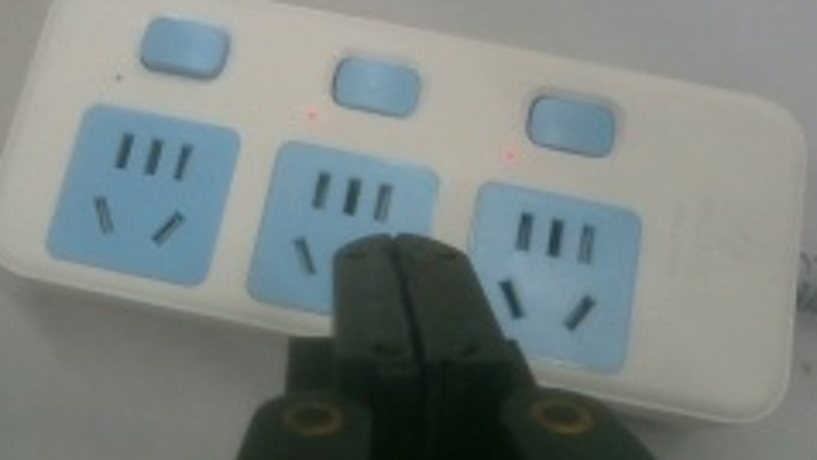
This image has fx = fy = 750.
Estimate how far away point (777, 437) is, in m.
0.17
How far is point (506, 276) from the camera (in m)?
0.15
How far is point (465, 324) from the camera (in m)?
0.09
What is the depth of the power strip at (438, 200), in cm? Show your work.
True span ≈ 16.4 cm
Edge pixels: (17, 115), (794, 273)
Apparent span = √((794 − 17)² + (273 − 115)²) = 793 px
Depth = focal length × true span / apparent span = 750 × 16.4 / 793 = 15.5 cm
